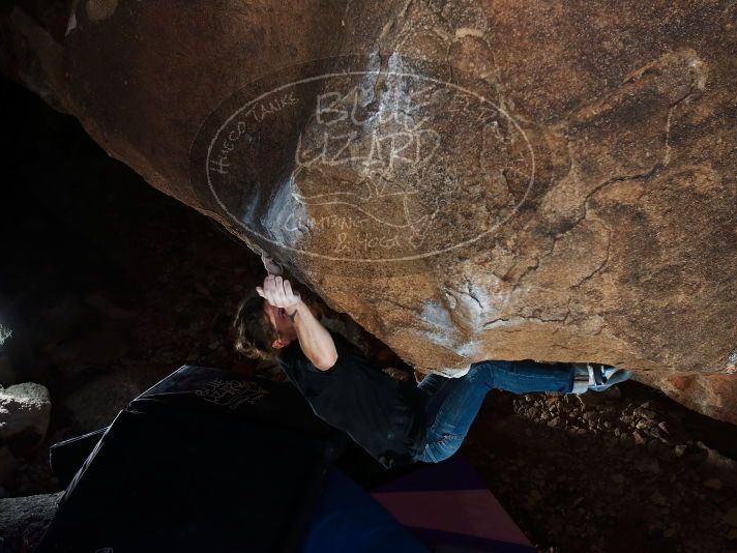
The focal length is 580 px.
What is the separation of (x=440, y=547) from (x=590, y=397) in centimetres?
93

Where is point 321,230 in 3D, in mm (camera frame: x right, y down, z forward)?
(-119, -116, 1461)

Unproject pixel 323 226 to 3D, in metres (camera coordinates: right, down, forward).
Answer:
(-0.11, -0.13, 1.45)

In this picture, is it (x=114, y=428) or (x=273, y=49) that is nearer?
(x=273, y=49)

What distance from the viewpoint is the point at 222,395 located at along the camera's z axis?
2.38 metres

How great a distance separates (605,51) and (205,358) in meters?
2.65

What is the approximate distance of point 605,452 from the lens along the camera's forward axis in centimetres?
244

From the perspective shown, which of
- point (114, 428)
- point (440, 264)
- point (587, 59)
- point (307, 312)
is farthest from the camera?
point (114, 428)

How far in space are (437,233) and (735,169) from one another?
2.12 feet

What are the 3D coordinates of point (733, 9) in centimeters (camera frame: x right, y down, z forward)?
(72, -53, 114)

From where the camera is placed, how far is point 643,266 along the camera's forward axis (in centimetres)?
132

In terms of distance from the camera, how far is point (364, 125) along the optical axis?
1322 mm

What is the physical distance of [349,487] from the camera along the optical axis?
2.12 meters

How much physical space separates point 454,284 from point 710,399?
152 centimetres

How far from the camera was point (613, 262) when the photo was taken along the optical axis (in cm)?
132

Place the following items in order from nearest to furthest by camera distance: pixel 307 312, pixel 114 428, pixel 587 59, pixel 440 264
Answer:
pixel 587 59 → pixel 440 264 → pixel 307 312 → pixel 114 428

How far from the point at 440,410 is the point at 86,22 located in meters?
1.71

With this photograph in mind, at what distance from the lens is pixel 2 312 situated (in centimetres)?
323

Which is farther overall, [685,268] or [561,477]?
[561,477]

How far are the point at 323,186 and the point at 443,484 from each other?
61.4 inches

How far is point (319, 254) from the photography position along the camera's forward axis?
1508 mm

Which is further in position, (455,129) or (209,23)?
(209,23)

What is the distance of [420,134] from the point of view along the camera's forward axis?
1.28 metres
